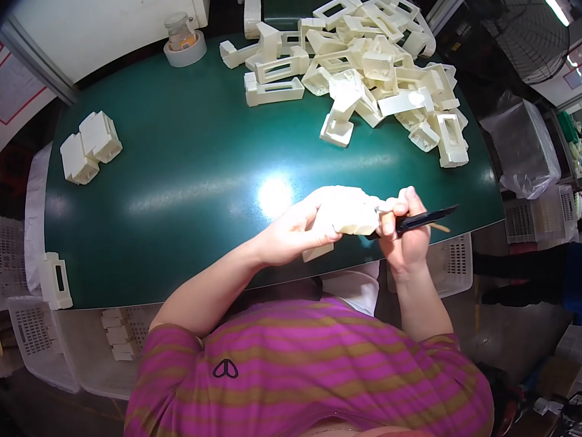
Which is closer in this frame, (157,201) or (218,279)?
(218,279)

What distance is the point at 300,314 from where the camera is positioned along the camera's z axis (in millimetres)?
295

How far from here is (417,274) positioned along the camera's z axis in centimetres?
28.8

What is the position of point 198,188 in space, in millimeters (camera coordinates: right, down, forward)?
(-160, -52, 381)

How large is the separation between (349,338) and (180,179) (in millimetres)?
368

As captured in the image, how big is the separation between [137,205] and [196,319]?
237 mm

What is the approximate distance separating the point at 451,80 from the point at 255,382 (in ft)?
2.542

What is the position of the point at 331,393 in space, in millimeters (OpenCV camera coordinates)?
(38, 168, 177)

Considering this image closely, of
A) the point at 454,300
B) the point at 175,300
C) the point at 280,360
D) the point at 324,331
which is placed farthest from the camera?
the point at 454,300

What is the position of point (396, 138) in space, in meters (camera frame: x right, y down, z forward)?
(0.215, -0.166, 0.427)

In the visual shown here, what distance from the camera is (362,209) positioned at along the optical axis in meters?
0.255

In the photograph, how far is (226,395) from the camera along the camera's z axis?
16.4cm

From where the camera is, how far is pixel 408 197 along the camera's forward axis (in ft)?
0.851

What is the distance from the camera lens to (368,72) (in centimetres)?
35.9

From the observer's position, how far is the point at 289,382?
0.619ft

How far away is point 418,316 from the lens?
30.9cm

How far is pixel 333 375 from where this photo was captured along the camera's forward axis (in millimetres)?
197

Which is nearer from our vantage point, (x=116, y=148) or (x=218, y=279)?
(x=218, y=279)

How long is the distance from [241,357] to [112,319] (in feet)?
2.655

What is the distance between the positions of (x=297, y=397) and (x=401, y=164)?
0.424 m

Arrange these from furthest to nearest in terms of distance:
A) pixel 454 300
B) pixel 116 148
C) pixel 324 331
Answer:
pixel 454 300, pixel 116 148, pixel 324 331

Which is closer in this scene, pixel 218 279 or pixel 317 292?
pixel 218 279

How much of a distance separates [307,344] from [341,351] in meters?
0.040
